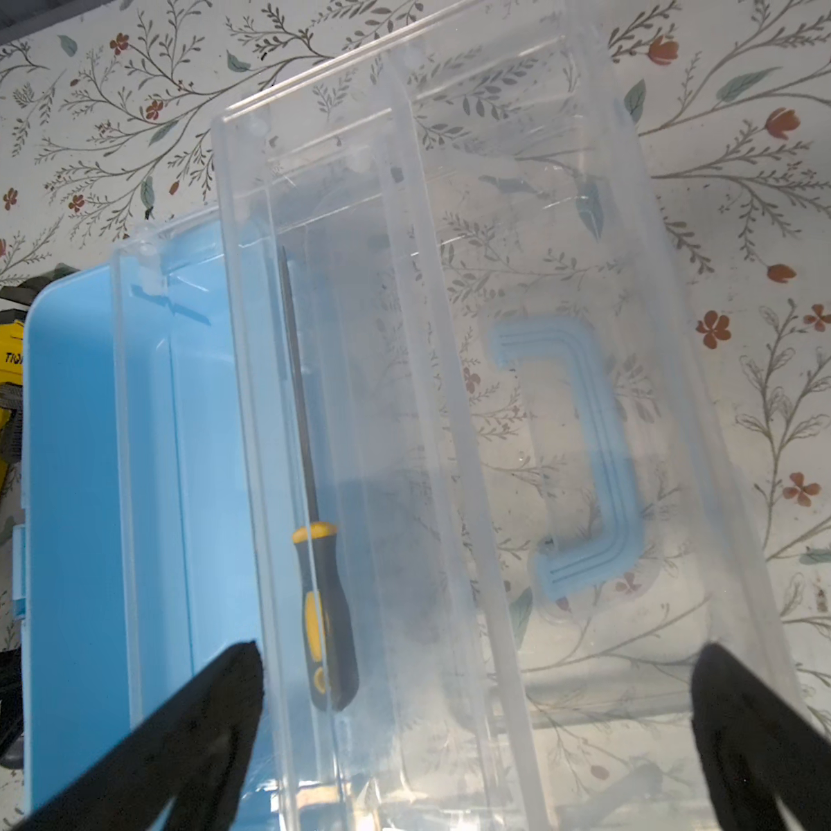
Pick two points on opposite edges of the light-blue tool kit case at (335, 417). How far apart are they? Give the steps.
Real size ≈ 34.6 cm
Opposite edges: (26, 422), (716, 412)
Apparent size = √((716 - 26)² + (422 - 412)²) = 690 px
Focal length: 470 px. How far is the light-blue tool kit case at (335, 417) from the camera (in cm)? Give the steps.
Depth = focal length · real size / apparent size = 470 · 34.6 / 690 = 23.6 cm
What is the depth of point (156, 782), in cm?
6.4
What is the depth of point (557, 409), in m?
0.243
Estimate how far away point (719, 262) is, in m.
0.233
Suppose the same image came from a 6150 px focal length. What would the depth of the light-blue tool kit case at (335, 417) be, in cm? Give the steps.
Depth = focal length · real size / apparent size = 6150 · 34.6 / 690 = 308.4 cm
